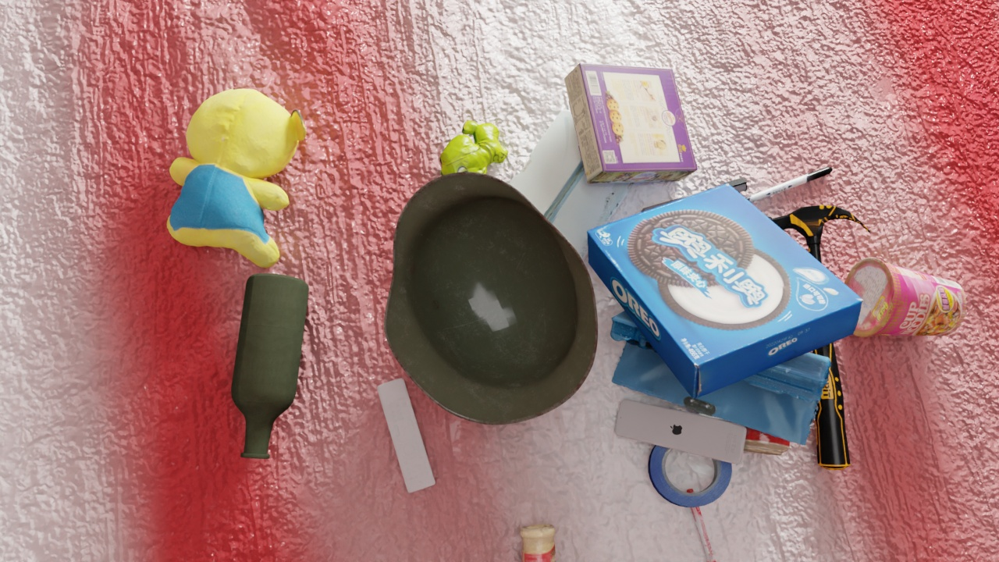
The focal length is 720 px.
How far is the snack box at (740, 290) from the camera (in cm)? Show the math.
Endpoints: (588, 233), (855, 328)
True size ≈ 31.2 cm
Size in the image = √((855 − 588)² + (328 − 233)²) = 283 px
Depth = focal length × true size ÷ size in the image = 720 × 31.2 ÷ 283 = 79.4 cm
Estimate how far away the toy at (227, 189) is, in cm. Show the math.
Endpoints: (250, 89), (216, 247)
True size ≈ 19.5 cm
Size in the image = √((250 − 216)² + (247 − 89)²) = 162 px
Depth = focal length × true size ÷ size in the image = 720 × 19.5 ÷ 162 = 86.7 cm
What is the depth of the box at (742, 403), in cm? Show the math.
Endpoints: (610, 334), (825, 383)
True size ≈ 25.0 cm
Size in the image = √((825 − 610)² + (383 − 334)²) = 221 px
Depth = focal length × true size ÷ size in the image = 720 × 25.0 ÷ 221 = 81.4 cm
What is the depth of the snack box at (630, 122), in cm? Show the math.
Endpoints: (567, 76), (696, 169)
True size ≈ 20.0 cm
Size in the image = √((696 − 567)² + (169 − 76)²) = 159 px
Depth = focal length × true size ÷ size in the image = 720 × 20.0 ÷ 159 = 90.6 cm
